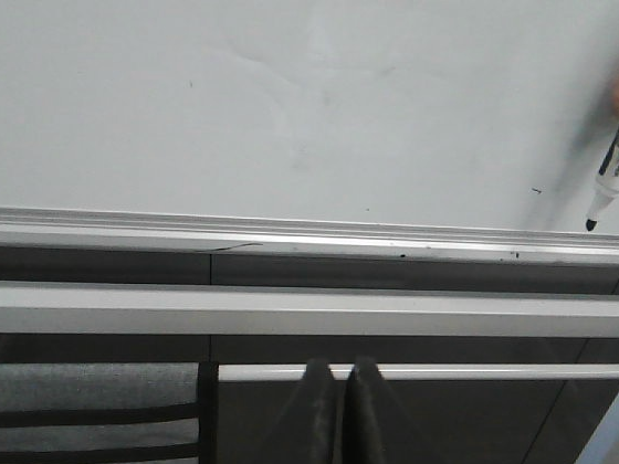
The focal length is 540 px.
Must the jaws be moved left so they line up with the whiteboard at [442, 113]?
no
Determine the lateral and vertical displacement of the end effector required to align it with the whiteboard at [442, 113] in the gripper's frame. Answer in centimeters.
Right 4.7 cm / up 4.0 cm.
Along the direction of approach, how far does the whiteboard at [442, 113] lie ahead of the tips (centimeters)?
Roughly 15.3 cm.
